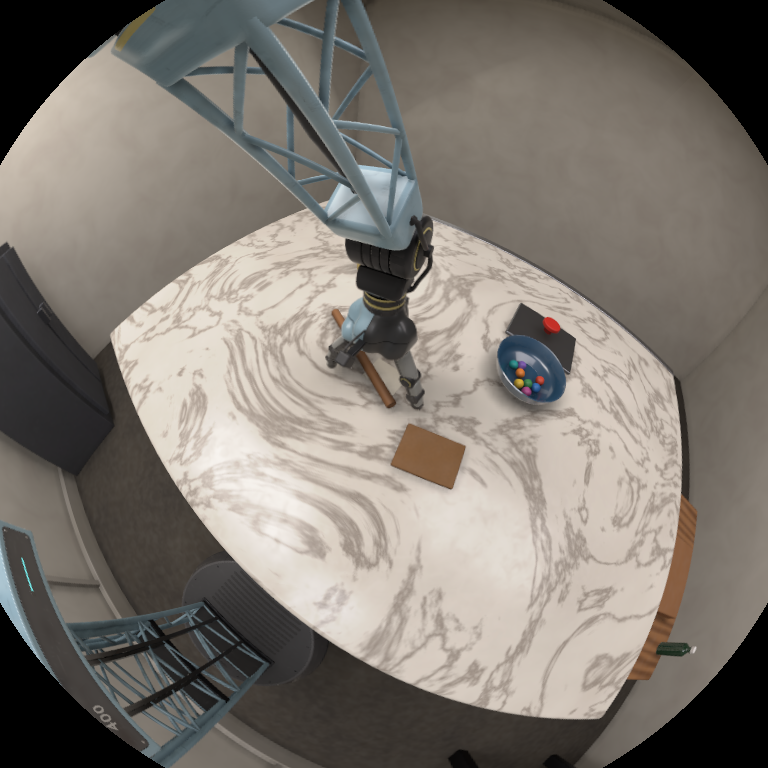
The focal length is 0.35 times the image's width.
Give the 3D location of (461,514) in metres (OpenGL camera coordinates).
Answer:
(0.136, -0.229, -0.415)

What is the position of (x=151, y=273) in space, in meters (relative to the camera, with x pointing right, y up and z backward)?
(-2.139, 1.017, -1.636)

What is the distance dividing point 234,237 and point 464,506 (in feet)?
10.045

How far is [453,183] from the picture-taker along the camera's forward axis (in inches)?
93.87

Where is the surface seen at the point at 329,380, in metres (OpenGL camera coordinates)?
(-0.113, 0.007, -0.544)

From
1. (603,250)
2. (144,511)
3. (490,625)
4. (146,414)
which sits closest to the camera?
(490,625)

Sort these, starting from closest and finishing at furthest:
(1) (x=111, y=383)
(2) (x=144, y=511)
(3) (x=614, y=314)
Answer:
(2) (x=144, y=511) < (1) (x=111, y=383) < (3) (x=614, y=314)

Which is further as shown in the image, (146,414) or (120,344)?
(120,344)

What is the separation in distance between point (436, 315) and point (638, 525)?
79.2 cm

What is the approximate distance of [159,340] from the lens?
1.882 ft

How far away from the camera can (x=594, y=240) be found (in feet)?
6.045

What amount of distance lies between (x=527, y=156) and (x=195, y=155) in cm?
309.2

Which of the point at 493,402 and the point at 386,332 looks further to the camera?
the point at 493,402

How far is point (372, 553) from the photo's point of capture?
372 mm

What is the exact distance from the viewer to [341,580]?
1.123ft

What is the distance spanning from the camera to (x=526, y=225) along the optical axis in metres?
2.251

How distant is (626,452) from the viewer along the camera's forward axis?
1.604ft

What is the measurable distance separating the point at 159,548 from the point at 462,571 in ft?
4.925

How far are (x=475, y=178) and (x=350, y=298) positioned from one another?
2750 mm

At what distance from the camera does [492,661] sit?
0.835 feet

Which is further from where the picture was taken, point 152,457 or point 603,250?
point 603,250

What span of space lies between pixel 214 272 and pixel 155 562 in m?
1.462

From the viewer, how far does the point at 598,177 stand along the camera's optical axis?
1.363 metres
